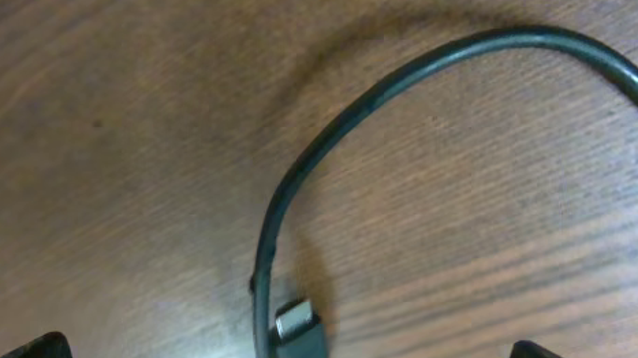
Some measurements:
(1) Of the two, point (145, 312) and point (287, 116), which is closest to the camera? Format: JSON
Solution: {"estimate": "point (287, 116)"}
(2) is point (497, 86) nearer to camera compared to point (200, 328)
Format: JSON
Solution: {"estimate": true}
(3) What's the camera's distance to point (198, 182) (inches)? Format: JSON
Solution: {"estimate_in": 6.3}
(4) Quick one: depth of point (435, 237) (inches)? Format: JSON
Solution: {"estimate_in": 6.0}
(5) What's the range from the camera to point (278, 216) (inches)? Format: JSON
Solution: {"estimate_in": 5.8}
